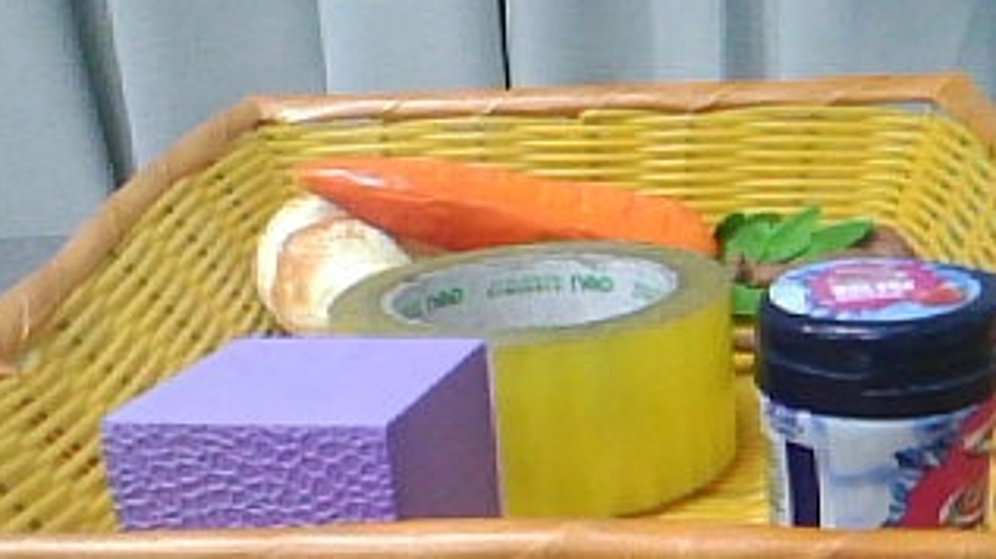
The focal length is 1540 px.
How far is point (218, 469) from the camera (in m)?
0.29
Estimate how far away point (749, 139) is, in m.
0.59
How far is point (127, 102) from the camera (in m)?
0.75
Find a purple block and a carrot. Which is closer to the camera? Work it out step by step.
Purple block: pixel (281, 428), depth: about 28.9 cm
Carrot: pixel (441, 202), depth: about 50.1 cm
Depths: 28.9 < 50.1
Closer to the camera: purple block
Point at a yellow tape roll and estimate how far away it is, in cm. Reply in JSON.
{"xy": [611, 334], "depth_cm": 38.0}
